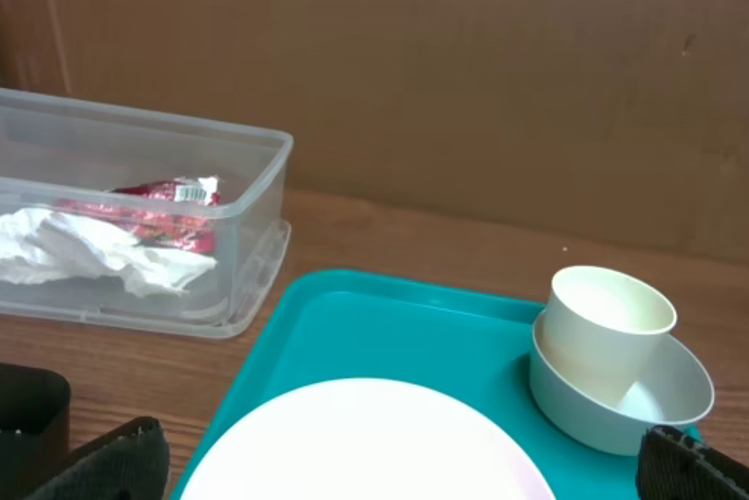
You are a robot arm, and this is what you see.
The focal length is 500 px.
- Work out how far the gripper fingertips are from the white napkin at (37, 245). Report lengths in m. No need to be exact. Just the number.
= 0.36
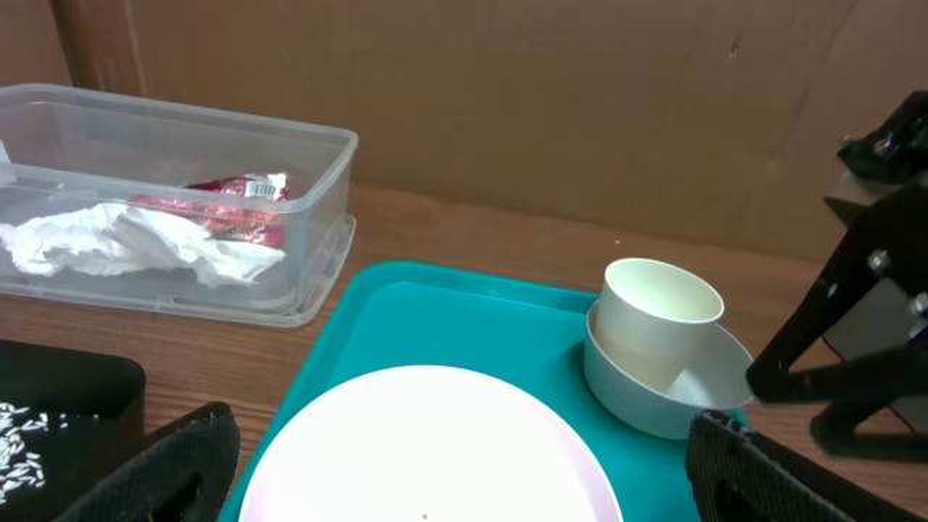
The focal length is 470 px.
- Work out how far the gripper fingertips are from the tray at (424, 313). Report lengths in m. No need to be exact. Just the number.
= 0.30
